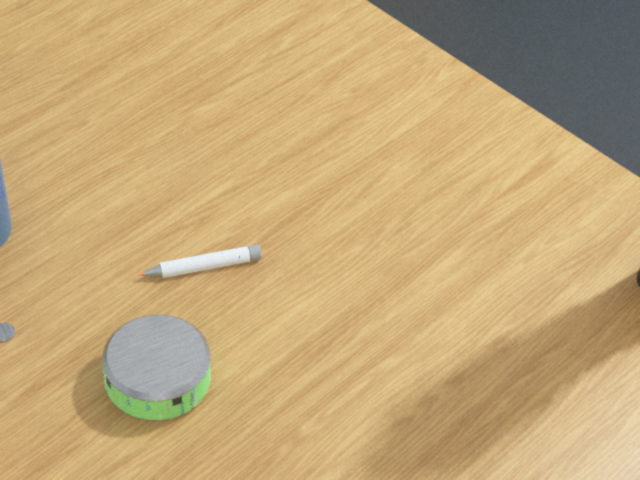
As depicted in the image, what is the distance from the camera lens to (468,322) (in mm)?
1115

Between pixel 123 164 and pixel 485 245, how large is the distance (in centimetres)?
34.2

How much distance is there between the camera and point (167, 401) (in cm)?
100.8

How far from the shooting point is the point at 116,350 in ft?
3.378

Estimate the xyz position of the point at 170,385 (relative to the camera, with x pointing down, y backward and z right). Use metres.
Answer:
(0.112, -1.010, -0.115)

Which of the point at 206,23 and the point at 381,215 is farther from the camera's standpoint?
the point at 206,23

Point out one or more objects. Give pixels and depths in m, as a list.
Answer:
- marker (204, 262): 1.127 m

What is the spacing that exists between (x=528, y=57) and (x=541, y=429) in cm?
159.0

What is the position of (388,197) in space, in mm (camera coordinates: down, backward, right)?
(-39, -1208, 63)

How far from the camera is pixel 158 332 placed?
1044mm

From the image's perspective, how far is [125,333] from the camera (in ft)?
3.416

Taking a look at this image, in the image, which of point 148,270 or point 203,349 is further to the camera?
point 148,270

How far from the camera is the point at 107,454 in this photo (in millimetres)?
1006

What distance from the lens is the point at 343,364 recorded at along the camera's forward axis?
1.077 m

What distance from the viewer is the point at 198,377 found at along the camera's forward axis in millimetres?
1019

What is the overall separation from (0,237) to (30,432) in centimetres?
19.4

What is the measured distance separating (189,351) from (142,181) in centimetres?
22.9

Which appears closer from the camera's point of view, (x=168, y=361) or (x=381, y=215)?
(x=168, y=361)
